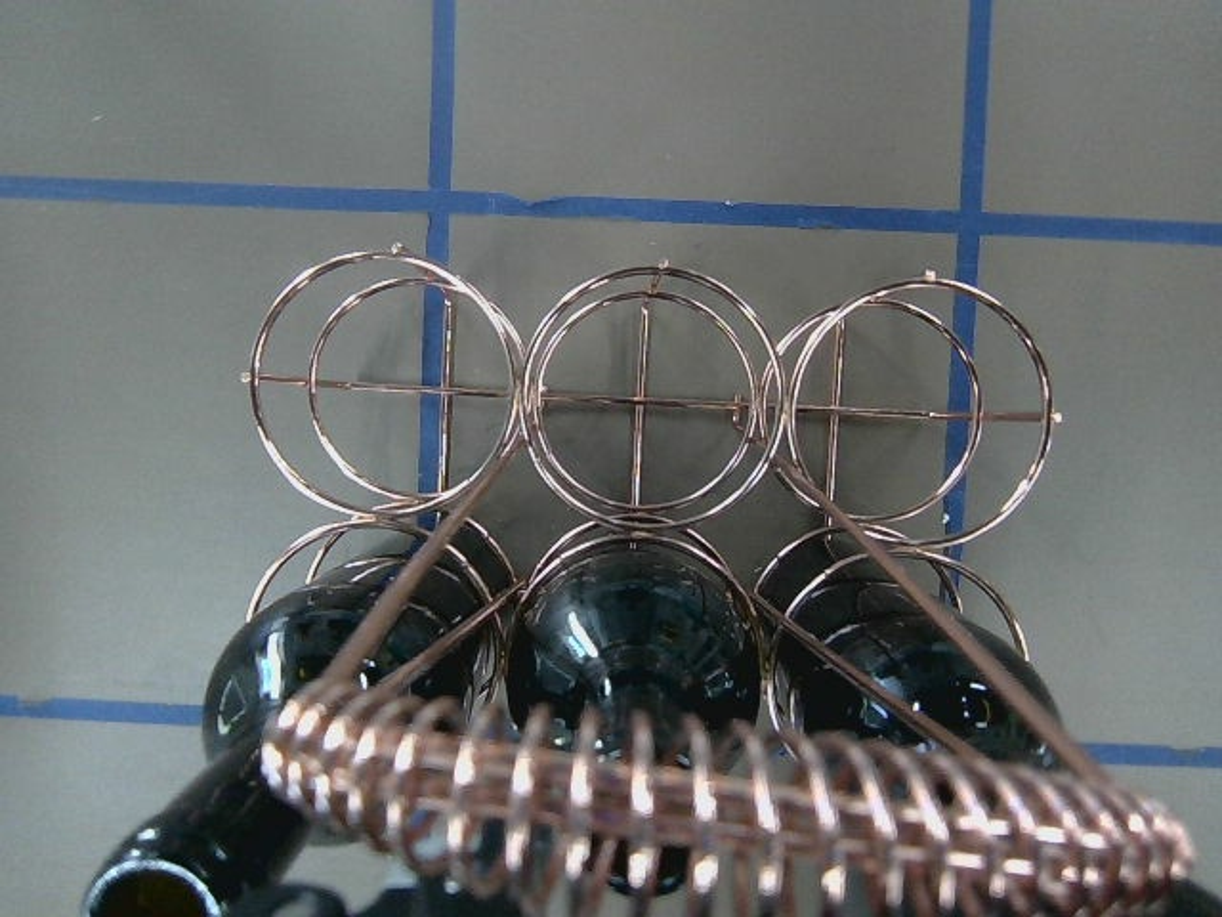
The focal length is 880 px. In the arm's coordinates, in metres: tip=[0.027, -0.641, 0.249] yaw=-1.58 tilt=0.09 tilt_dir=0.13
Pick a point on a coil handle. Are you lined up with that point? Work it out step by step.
Coil handle: pixel (728, 803)
Spot straight below the gripper: (682, 784)
Offset right in the image: about 0.004 m
Offset up in the image: about 0.014 m, after correcting for the viewing angle (in raw pixels, the point is below the landing spot)
Image right, in the arm's axes = (cos(yaw), sin(yaw)) = (cos(-1.58), sin(-1.58)) = (-0.009, -1.000)
Image up, in the arm's axes = (-sin(yaw), cos(yaw)) = (1.000, -0.009)
Move = offset right * image right + offset up * image up = 0.004 * (-0.009, -1.000) + 0.014 * (1.000, -0.009) = (0.014, -0.004) m
Goal = tip + move = (0.027, -0.641) + (0.014, -0.004) = (0.041, -0.645) m
Distance to move = sqrt(0.014^2 + (-0.004)^2) = 0.015 m
Lined up (within 0.02 m)? 0.015 < 0.02, so yes
